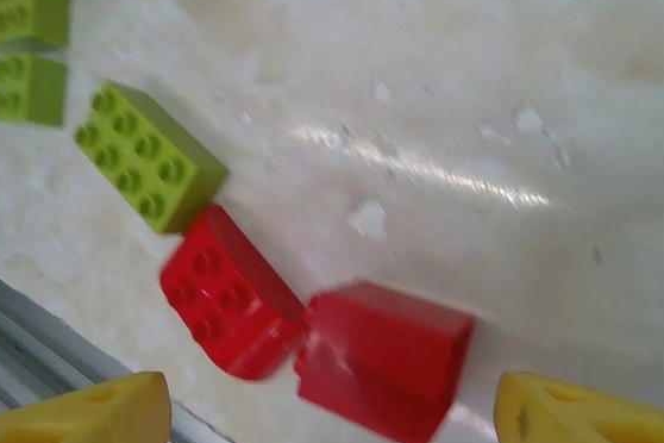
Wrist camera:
Input: Does the red legos at 383,362 appear on the left or right relative to the tool tip? Return JSON.
Output: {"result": "right"}
Input: Please estimate how far the red legos at 383,362 lies ahead of the gripper tips along its pointing axis. In cm, please. Return JSON.
Output: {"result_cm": 2.2}
